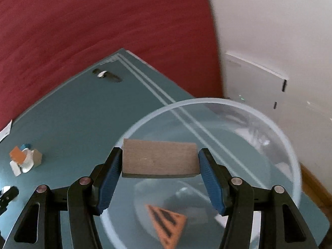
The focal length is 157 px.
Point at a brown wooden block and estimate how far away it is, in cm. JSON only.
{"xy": [159, 160], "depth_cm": 11.0}
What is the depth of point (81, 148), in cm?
26.1
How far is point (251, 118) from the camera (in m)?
0.180
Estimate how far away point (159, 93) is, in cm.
31.4
